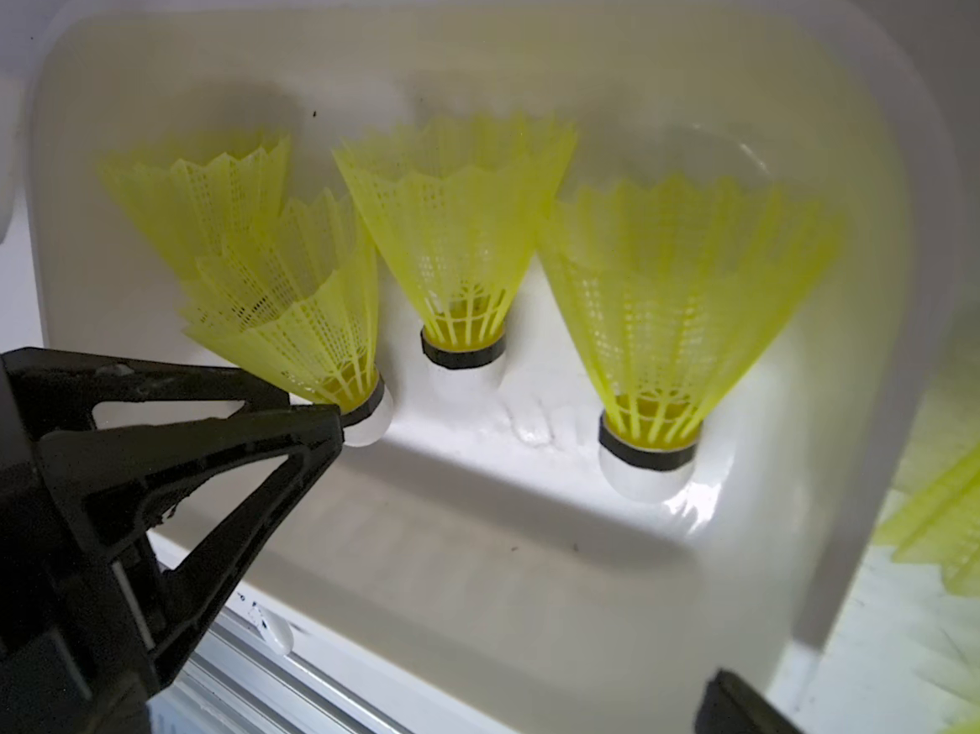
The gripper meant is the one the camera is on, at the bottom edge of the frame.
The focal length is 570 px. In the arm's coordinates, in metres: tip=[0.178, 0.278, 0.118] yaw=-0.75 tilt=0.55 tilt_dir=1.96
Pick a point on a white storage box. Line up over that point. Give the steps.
White storage box: pixel (919, 230)
Spot straight below the gripper: (578, 472)
Gap right in the picture ≈ 0.063 m
Gap up in the picture ≈ 0.072 m
Picture right, in the arm's axes = (cos(yaw), sin(yaw)) = (cos(-0.75), sin(-0.75)) = (0.732, -0.682)
Picture up, in the arm's axes = (-sin(yaw), cos(yaw)) = (0.682, 0.732)
Move = gap right · picture right + gap up · picture up = 0.063 · (0.732, -0.682) + 0.072 · (0.682, 0.732) = (0.095, 0.010) m
Target = tip + move = (0.178, 0.278) + (0.095, 0.010) = (0.273, 0.288) m
Length of the move = √(0.095² + 0.010²) = 0.096 m
Already lined up (within 0.02 m)? 0.096 ≥ 0.02, so no
